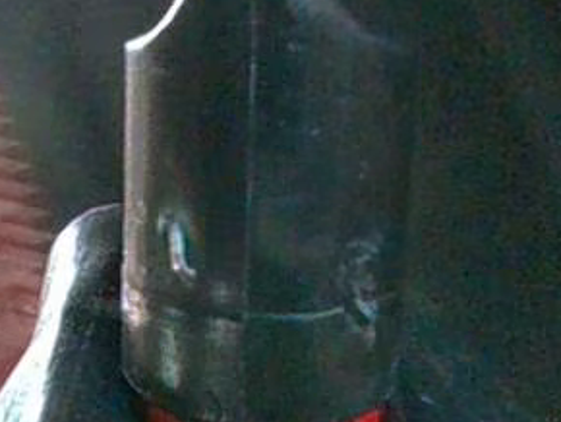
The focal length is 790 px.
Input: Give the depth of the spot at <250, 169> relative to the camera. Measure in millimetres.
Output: It's about 58 mm away.
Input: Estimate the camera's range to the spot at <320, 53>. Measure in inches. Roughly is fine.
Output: 2 in or so.
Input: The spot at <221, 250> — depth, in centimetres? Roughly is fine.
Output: I'd say 6 cm.
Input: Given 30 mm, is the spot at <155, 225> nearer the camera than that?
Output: No
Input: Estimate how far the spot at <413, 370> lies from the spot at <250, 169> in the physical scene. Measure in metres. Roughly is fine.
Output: Straight line: 0.02 m.
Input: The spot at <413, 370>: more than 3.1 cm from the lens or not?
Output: Yes
